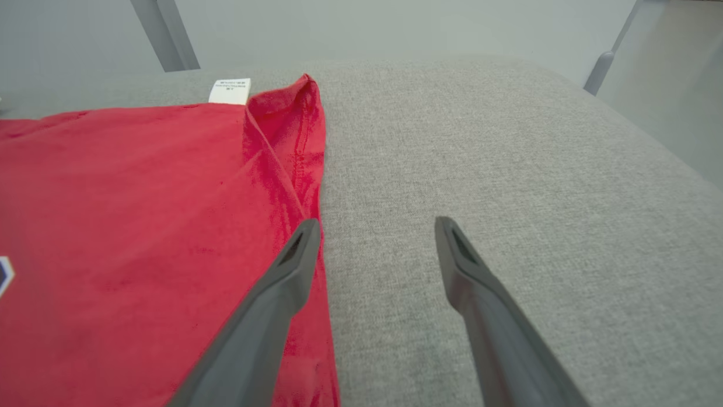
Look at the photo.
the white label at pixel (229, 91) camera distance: 22.1 cm
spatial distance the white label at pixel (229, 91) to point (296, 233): 17.6 cm
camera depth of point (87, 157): 17.5 cm
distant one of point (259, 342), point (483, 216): point (483, 216)
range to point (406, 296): 11.9 cm
